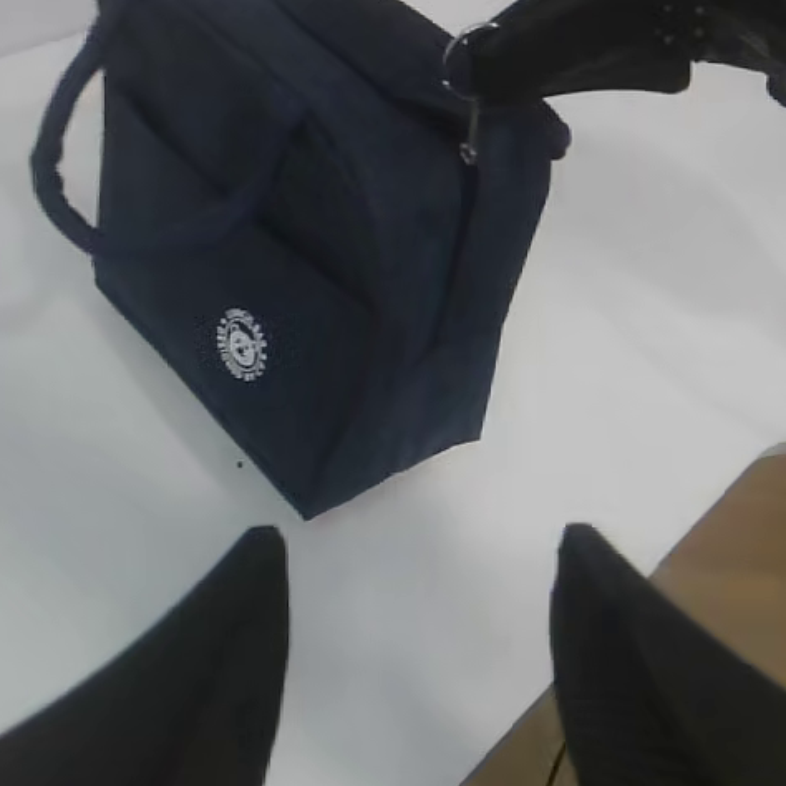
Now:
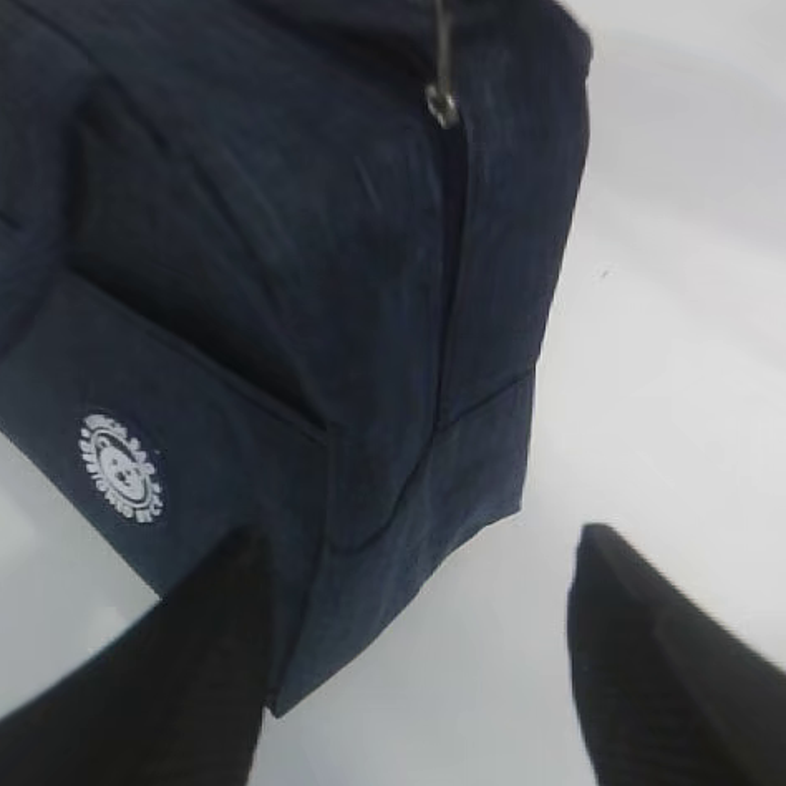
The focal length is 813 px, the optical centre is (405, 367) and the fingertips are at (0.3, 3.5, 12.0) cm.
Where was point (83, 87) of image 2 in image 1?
[297, 119]
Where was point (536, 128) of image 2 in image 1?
[519, 177]
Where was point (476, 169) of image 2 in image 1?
[481, 191]
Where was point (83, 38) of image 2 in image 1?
[301, 92]
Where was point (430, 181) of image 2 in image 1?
[456, 191]
